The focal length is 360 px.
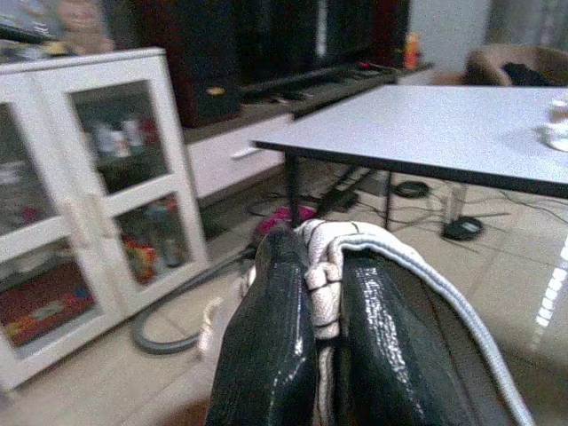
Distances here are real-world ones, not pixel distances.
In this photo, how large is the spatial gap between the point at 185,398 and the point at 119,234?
490 millimetres

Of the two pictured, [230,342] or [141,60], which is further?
[141,60]

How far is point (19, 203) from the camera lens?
2.913ft

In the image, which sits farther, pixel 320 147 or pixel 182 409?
pixel 182 409

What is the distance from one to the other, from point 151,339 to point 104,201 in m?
0.441

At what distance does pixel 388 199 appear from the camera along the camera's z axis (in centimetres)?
118.3

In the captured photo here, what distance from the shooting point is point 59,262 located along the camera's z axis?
982 mm

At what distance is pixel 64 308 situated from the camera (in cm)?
102.7

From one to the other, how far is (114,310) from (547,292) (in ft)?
4.430

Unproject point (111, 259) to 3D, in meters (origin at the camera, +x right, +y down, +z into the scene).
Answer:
(-0.508, 0.140, 1.050)

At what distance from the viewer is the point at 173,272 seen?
123.2 centimetres

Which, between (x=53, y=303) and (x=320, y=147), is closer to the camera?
(x=320, y=147)

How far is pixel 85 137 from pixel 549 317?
1394mm

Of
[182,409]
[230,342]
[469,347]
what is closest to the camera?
[230,342]

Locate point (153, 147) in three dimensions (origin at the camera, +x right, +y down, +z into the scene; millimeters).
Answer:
(-396, -190, 1078)

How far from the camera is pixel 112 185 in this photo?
40.29 inches

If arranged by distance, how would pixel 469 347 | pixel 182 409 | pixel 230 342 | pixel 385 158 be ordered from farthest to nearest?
pixel 182 409 → pixel 385 158 → pixel 469 347 → pixel 230 342

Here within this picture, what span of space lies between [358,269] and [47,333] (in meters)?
1.209

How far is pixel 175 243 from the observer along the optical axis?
1.221m

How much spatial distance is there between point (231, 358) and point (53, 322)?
119.1 centimetres

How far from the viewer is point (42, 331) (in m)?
1.002

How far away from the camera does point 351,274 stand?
0.235 feet

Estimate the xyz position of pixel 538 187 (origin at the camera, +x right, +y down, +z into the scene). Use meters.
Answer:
(0.325, -0.031, 0.462)
